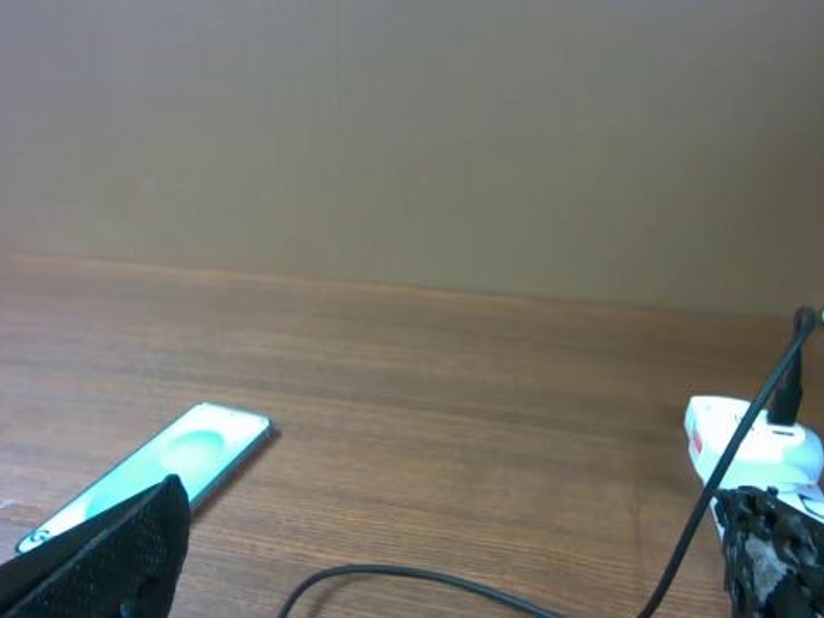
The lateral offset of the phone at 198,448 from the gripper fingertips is eighteen centimetres to the left.
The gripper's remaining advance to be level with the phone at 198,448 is twenty-three centimetres.
